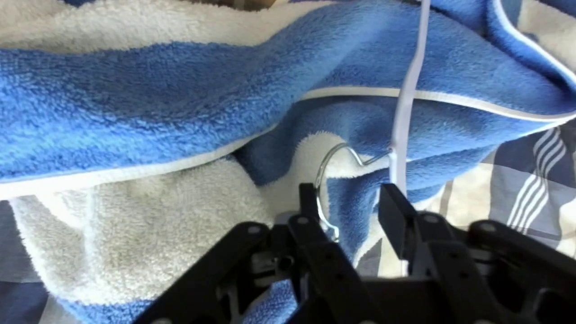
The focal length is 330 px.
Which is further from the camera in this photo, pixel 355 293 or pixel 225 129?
pixel 225 129

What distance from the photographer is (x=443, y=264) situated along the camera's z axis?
9.3 centimetres

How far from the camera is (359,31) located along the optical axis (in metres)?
0.225

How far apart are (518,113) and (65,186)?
31.3cm

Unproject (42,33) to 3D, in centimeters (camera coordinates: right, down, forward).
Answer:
(-10.9, -5.8, 14.6)

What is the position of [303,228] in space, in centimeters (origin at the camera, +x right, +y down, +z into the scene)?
(0.5, 2.3, 12.0)

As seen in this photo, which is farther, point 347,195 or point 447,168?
point 447,168

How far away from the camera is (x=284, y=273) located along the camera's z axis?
0.397ft

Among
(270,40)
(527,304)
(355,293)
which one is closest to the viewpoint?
(355,293)

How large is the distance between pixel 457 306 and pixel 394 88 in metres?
0.223

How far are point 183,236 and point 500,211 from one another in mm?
396

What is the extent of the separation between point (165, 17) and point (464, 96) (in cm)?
22.5

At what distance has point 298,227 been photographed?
0.121 m

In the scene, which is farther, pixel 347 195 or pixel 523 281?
pixel 347 195

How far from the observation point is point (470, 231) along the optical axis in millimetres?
124

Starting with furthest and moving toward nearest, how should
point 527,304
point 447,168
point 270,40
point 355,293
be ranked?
point 447,168
point 270,40
point 527,304
point 355,293

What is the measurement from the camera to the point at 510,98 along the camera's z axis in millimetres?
268

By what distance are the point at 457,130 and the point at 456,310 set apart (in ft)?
0.766

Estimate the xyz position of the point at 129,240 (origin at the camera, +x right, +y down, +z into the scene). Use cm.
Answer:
(-7.8, 3.8, 16.2)

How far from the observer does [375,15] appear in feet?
0.762

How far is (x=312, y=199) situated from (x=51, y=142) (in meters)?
0.116

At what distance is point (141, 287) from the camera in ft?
0.508

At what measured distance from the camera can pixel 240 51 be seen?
0.605 feet
